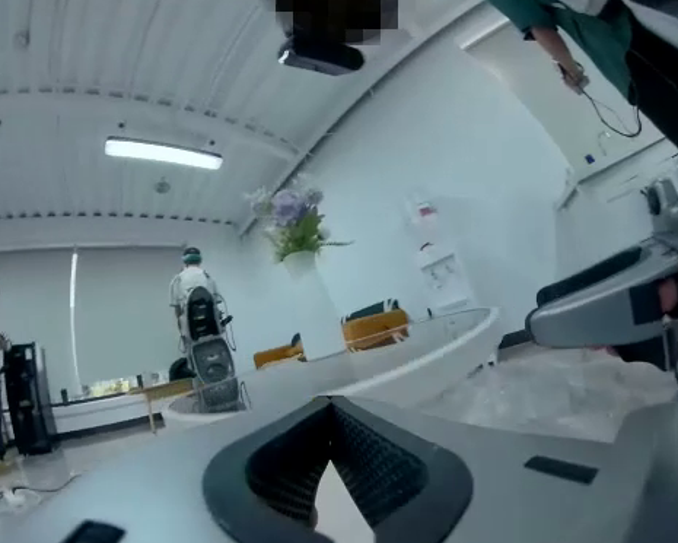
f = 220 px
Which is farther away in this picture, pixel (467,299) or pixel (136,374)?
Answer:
Pixel (136,374).
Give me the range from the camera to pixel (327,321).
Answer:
About 44 cm.
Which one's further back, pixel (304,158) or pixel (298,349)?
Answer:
Pixel (304,158).
